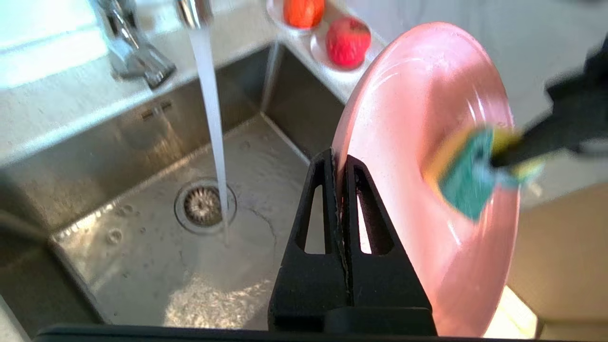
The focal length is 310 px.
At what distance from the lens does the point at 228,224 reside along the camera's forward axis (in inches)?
24.11

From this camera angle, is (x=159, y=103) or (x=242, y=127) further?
(x=242, y=127)

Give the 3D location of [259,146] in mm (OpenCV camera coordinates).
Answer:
(-103, -65, 702)

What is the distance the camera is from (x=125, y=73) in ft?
1.241

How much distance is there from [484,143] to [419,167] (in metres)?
0.045

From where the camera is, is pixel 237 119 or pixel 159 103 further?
pixel 237 119

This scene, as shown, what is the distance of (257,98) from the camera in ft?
2.194

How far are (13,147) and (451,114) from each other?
0.469 meters

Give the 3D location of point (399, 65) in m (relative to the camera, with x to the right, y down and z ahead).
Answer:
(0.059, -0.068, 0.190)

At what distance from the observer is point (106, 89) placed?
0.416 m

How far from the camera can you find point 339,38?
19.63 inches

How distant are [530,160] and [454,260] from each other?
94mm

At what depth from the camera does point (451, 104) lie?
233 mm

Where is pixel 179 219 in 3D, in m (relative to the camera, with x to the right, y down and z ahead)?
(-0.241, 0.086, 0.591)

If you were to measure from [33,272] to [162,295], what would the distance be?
0.186 m

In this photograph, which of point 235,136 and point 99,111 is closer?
point 99,111

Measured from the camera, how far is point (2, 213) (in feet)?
1.326

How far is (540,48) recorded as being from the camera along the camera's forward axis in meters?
0.425

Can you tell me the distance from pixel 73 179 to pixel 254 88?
35.0 centimetres

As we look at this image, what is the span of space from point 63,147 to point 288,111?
1.309ft

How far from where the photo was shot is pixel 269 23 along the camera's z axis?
0.568 meters
